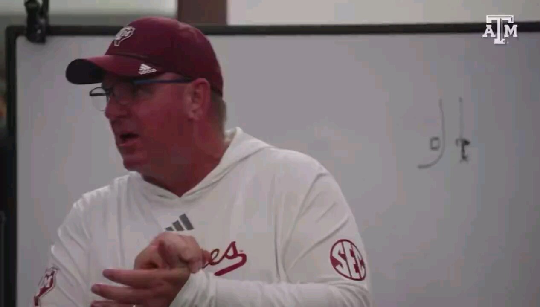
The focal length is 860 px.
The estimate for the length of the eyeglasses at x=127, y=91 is 0.16 m.
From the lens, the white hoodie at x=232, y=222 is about 1.39 m away.
